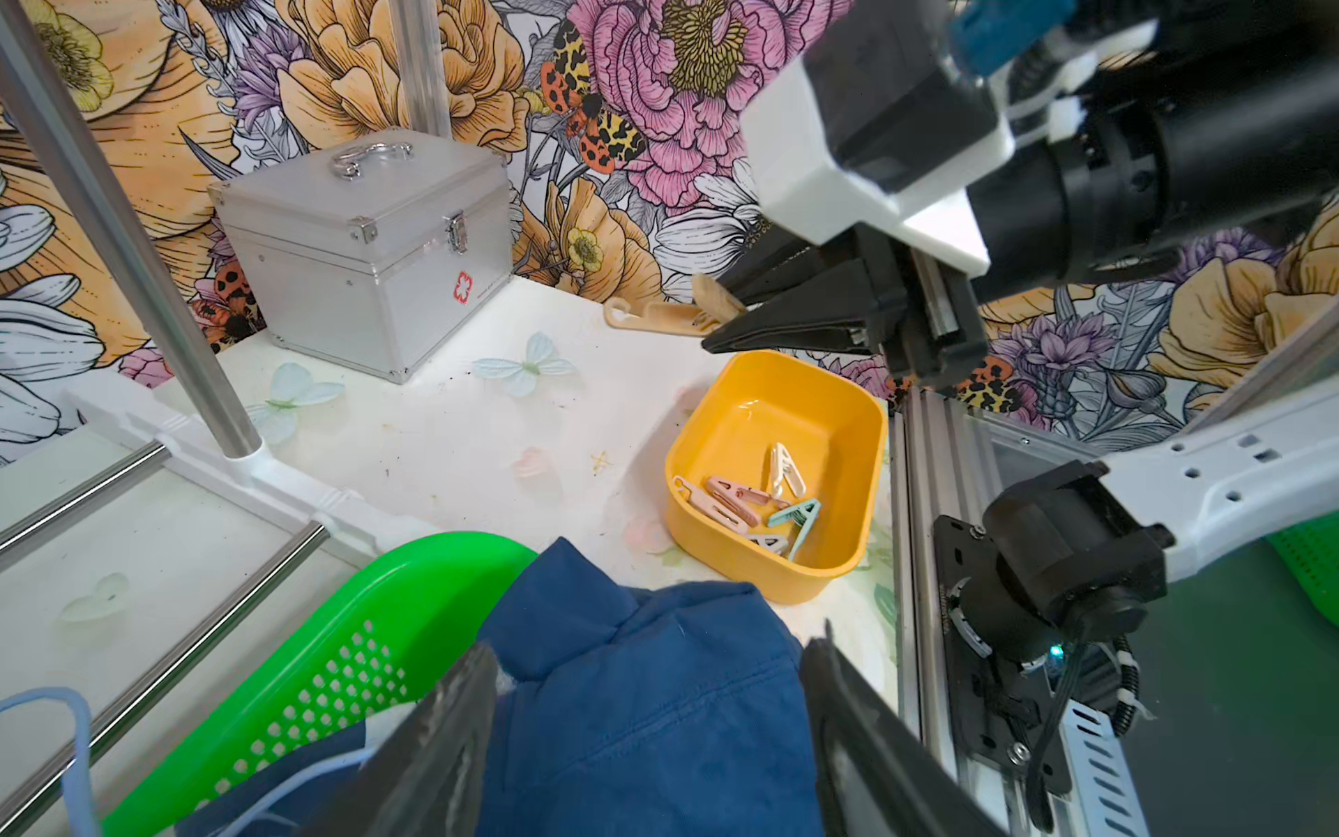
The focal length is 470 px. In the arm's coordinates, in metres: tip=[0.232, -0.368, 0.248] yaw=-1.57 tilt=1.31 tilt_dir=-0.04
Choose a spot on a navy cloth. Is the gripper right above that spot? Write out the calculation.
Navy cloth: pixel (638, 711)
Spot straight below the gripper: (613, 798)
Offset right in the image: about 0.008 m
Offset up in the image: about 0.025 m
Image right, in the arm's axes = (cos(yaw), sin(yaw)) = (cos(-1.57), sin(-1.57)) = (0.001, -1.000)
Image up, in the arm's axes = (-sin(yaw), cos(yaw)) = (1.000, 0.001)
Move = offset right * image right + offset up * image up = 0.008 * (0.001, -1.000) + 0.025 * (1.000, 0.001) = (0.025, -0.008) m
Goal = tip + move = (0.232, -0.368) + (0.025, -0.008) = (0.257, -0.376) m
Distance to move = sqrt(0.025^2 + (-0.008)^2) = 0.026 m
Lined up (within 0.02 m)? 0.026 >= 0.02, so no
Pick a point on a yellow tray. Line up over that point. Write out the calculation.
Yellow tray: pixel (728, 565)
Spot straight below the gripper: (613, 798)
Offset right in the image: about 0.090 m
Offset up in the image: about 0.163 m
Image right, in the arm's axes = (cos(yaw), sin(yaw)) = (cos(-1.57), sin(-1.57)) = (0.001, -1.000)
Image up, in the arm's axes = (-sin(yaw), cos(yaw)) = (1.000, 0.001)
Move = offset right * image right + offset up * image up = 0.090 * (0.001, -1.000) + 0.163 * (1.000, 0.001) = (0.163, -0.090) m
Goal = tip + move = (0.232, -0.368) + (0.163, -0.090) = (0.395, -0.458) m
Distance to move = sqrt(0.163^2 + (-0.090)^2) = 0.186 m
Lined up before moving (within 0.02 m)? 0.186 >= 0.02, so no
